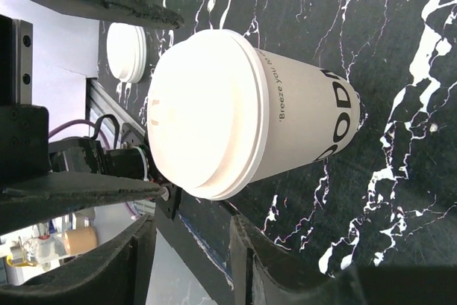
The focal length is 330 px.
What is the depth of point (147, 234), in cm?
12.6
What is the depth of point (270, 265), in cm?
8.5
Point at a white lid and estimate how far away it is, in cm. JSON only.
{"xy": [207, 96], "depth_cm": 15.9}
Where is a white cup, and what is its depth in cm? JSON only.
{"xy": [254, 114], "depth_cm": 14.6}
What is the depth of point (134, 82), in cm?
49.8
